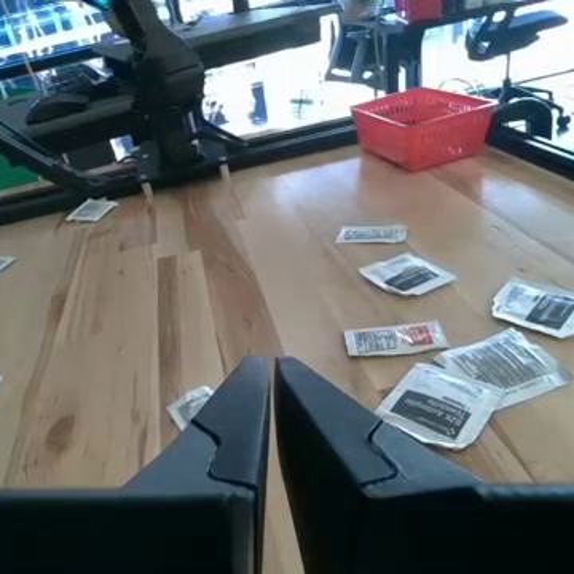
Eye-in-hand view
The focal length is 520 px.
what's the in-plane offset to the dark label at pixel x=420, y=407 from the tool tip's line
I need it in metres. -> right 0.095; down 0.106
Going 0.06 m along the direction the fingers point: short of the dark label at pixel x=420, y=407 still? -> Yes
